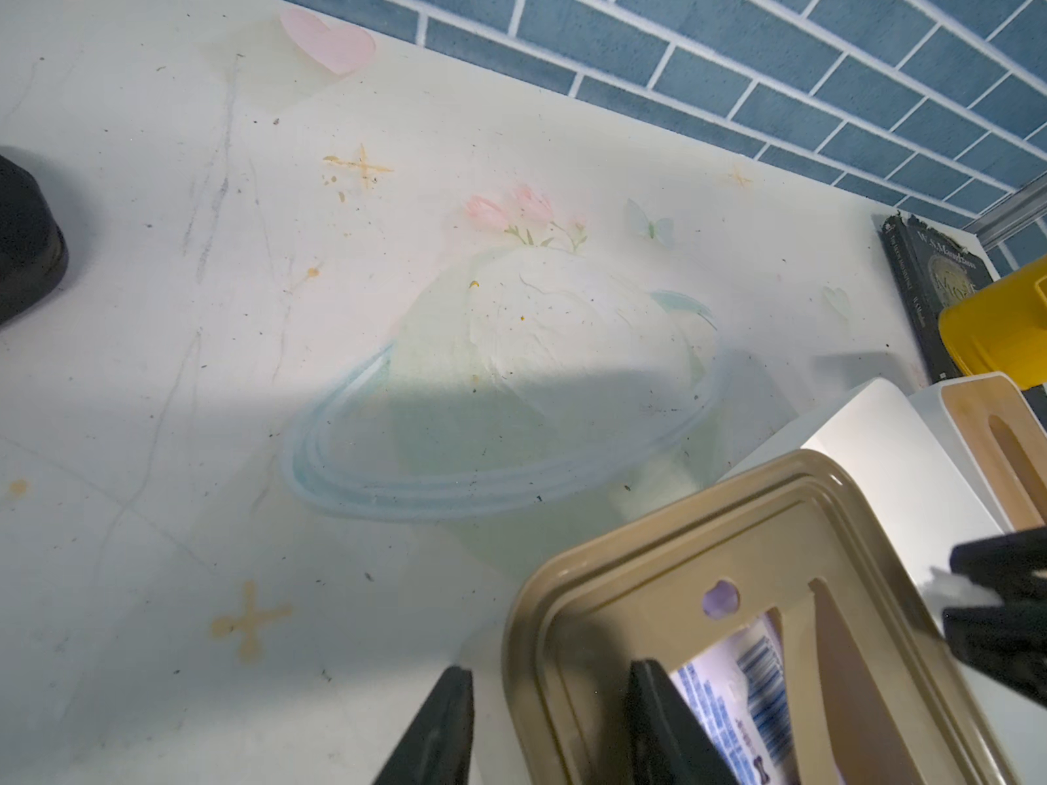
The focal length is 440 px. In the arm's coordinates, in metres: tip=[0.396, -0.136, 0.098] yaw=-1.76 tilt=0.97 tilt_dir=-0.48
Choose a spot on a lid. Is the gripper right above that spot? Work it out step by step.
Lid: at (781, 532)
Going straight down, the gripper lands at: (551, 670)
Error right in the picture ≈ 0.059 m
Error up in the picture ≈ 0.030 m
Picture right, in the arm's axes = (cos(yaw), sin(yaw)) = (cos(-1.76), sin(-1.76)) = (-0.188, -0.982)
Picture up, in the arm's axes = (-sin(yaw), cos(yaw)) = (0.982, -0.188)
Move = error right × picture right + error up × picture up = 0.059 × (-0.188, -0.982) + 0.030 × (0.982, -0.188) = (0.018, -0.064) m
Target = tip + move = (0.396, -0.136) + (0.018, -0.064) = (0.414, -0.200) m
Length of the move = √(0.018² + (-0.064)²) = 0.066 m
Lined up (within 0.02 m)? 0.066 ≥ 0.02, so no
